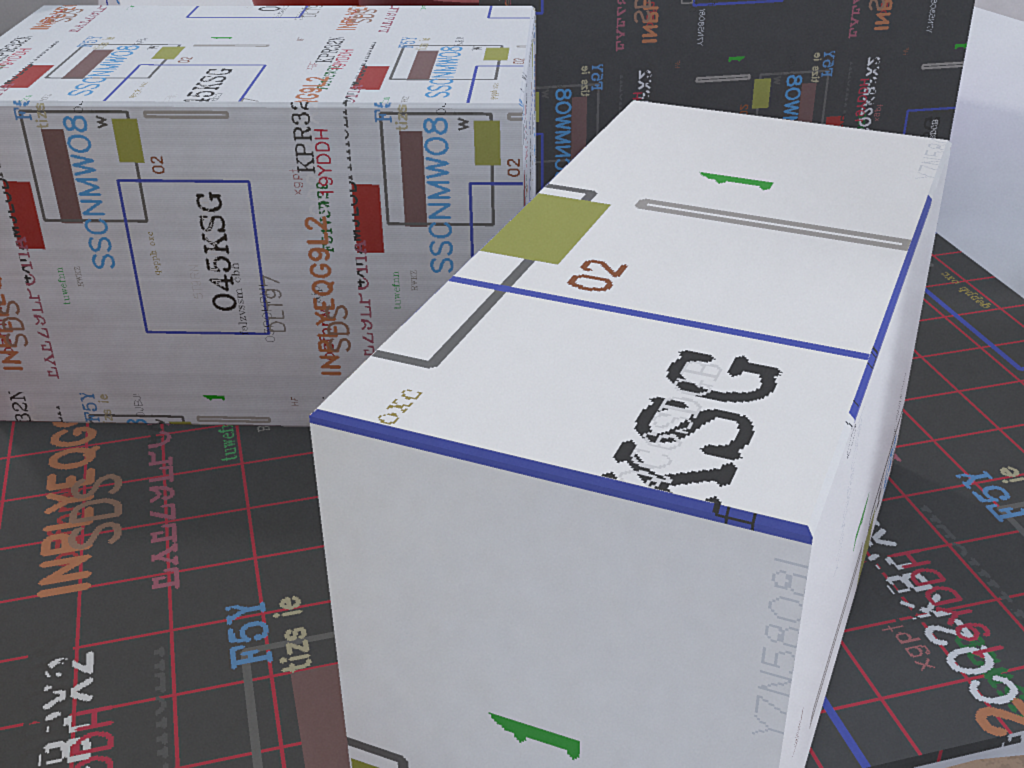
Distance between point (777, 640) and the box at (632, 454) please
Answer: 26 millimeters
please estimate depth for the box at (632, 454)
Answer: 142 millimeters
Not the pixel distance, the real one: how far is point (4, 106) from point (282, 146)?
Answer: 54 millimeters
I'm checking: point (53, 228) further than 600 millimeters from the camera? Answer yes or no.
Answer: no
